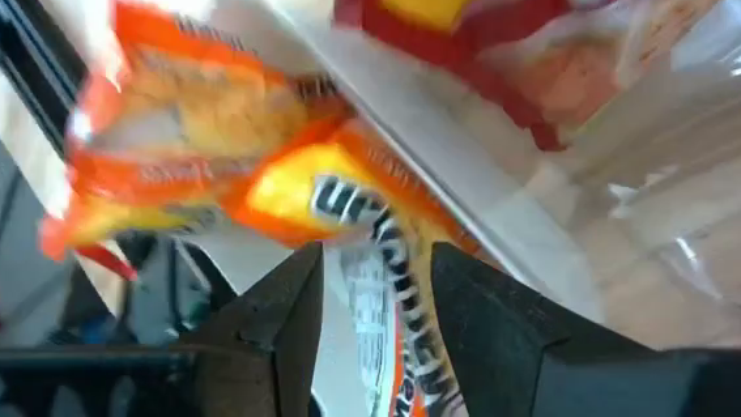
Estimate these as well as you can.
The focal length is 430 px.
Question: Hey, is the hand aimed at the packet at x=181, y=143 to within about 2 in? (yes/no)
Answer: no

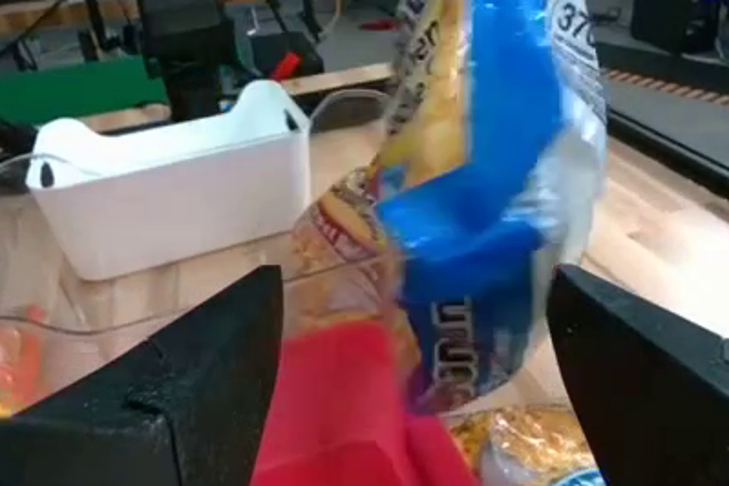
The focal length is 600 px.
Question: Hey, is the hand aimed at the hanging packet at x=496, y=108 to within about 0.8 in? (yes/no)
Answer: no

